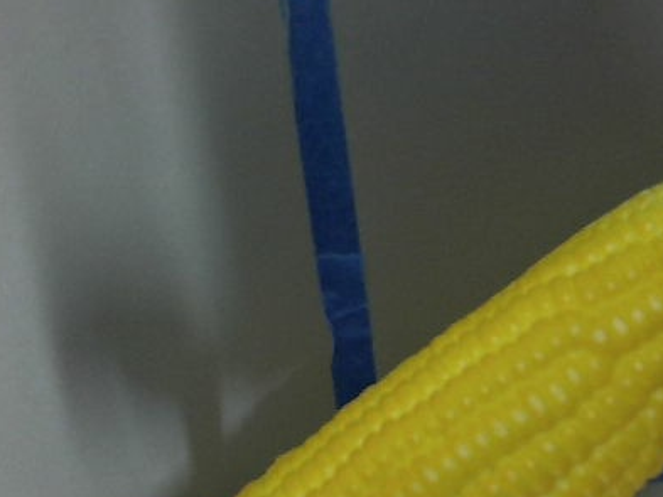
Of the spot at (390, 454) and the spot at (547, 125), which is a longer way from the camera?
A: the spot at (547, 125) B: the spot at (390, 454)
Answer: A
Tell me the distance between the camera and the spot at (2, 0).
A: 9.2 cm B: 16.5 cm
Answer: B
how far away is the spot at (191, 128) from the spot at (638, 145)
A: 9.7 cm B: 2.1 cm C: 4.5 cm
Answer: A
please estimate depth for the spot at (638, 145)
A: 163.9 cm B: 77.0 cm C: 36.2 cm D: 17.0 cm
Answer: D
